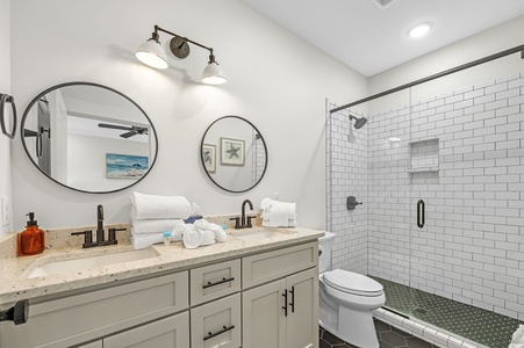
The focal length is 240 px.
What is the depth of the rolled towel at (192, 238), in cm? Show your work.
Edge pixels: (192, 226), (192, 249)
Real size ≈ 12.7 cm
Size in pixels = 249 − 226 = 23 px
Distance from the camera = focal length × real size / size in pixels = 240 × 12.7 / 23 = 132.5 cm
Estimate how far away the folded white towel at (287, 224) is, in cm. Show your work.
Edge pixels: (262, 223), (296, 223)
Real size ≈ 28.7 cm
Size in pixels = 296 − 262 = 34 px
Distance from the camera = focal length × real size / size in pixels = 240 × 28.7 / 34 = 202.6 cm
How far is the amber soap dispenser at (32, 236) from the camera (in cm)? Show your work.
Edge pixels: (31, 211), (31, 255)
Real size ≈ 21.4 cm
Size in pixels = 255 − 211 = 44 px
Distance from the camera = focal length × real size / size in pixels = 240 × 21.4 / 44 = 116.7 cm
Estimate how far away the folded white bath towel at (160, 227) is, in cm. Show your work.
Edge pixels: (131, 224), (183, 222)
Real size ≈ 30.7 cm
Size in pixels = √((183 − 131)² + (224 − 222)²) = 52 px
Distance from the camera = focal length × real size / size in pixels = 240 × 30.7 / 52 = 141.7 cm
